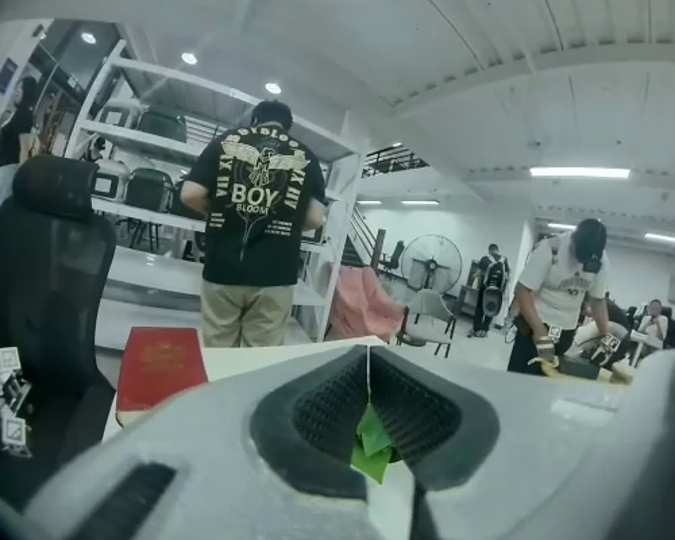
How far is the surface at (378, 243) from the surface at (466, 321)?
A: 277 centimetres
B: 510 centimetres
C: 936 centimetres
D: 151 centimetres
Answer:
A: 277 centimetres
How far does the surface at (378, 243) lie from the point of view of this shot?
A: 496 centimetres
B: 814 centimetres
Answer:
A: 496 centimetres
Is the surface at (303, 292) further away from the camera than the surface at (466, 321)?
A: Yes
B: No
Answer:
B: No
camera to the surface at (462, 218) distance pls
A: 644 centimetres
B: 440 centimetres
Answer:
B: 440 centimetres
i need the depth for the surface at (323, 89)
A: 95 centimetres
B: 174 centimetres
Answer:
B: 174 centimetres
